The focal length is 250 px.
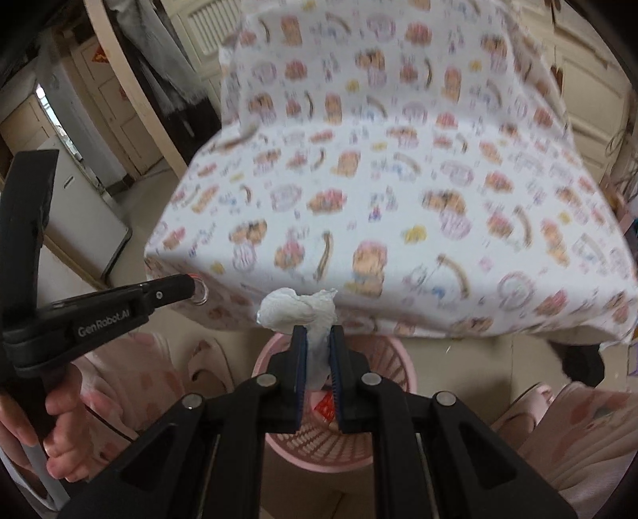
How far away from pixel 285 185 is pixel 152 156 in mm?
2297

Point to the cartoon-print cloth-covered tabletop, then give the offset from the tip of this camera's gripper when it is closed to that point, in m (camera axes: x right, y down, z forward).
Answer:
(399, 200), offset (0.066, -0.093, 0.057)

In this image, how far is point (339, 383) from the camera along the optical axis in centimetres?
7.8

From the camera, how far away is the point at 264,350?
0.359 metres

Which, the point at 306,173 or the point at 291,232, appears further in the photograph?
the point at 306,173

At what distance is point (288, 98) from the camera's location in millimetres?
283

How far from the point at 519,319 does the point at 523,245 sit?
58mm

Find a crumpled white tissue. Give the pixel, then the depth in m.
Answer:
[297, 310], 0.147 m

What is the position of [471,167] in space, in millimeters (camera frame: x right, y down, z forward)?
(153, -100, 191)

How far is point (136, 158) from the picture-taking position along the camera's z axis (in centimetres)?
159.8

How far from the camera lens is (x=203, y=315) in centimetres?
34.1

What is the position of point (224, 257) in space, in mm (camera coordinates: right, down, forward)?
(-79, -10, 199)

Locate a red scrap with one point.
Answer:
(325, 407)

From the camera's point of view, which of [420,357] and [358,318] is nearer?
[358,318]

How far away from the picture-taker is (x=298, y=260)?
0.576 feet

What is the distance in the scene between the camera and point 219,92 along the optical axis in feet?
1.670

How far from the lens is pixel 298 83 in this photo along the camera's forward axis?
0.261 metres

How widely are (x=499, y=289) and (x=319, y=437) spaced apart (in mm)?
409

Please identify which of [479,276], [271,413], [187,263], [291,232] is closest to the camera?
[271,413]

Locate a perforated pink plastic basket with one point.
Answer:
(383,367)

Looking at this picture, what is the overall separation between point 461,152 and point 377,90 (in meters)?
0.136
